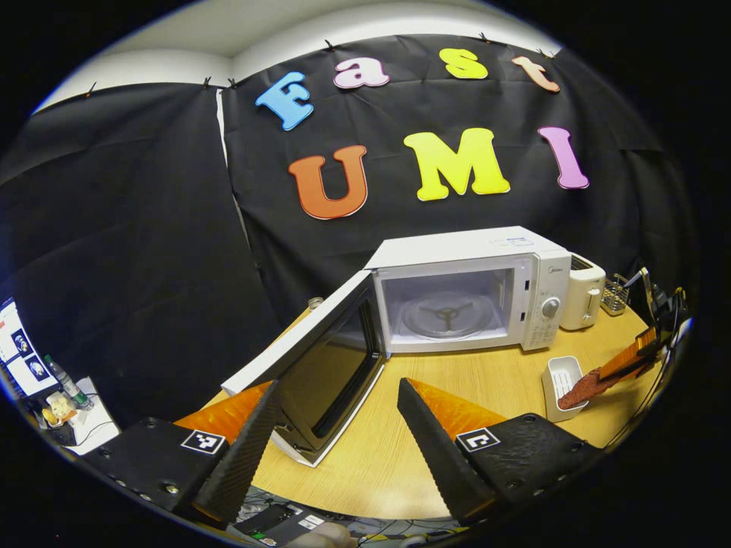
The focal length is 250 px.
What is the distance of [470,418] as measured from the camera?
9.0 cm

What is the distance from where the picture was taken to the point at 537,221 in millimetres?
704

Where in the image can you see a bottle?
[65, 380]

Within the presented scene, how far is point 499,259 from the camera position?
380 mm

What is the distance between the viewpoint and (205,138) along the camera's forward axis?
0.659m

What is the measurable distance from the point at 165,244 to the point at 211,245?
0.178 m

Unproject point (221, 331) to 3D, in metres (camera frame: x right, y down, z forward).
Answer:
(-0.539, 0.248, 0.783)

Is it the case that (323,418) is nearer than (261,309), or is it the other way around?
(323,418)

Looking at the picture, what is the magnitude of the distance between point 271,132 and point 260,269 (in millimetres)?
642

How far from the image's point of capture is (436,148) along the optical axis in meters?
0.726

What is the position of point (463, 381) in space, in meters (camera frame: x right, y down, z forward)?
(0.189, 0.227, 0.391)

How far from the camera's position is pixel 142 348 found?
0.517m

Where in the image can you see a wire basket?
(614, 293)

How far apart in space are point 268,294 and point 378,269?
26.79 inches

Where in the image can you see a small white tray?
(560, 377)

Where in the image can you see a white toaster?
(582, 293)

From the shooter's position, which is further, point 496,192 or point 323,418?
point 496,192

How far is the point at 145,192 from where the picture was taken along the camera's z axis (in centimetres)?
51.4

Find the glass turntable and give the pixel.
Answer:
(445, 313)

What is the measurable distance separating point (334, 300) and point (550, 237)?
2.749 feet

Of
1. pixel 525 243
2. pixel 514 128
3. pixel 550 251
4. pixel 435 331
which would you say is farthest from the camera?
pixel 514 128

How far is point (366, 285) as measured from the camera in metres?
0.411
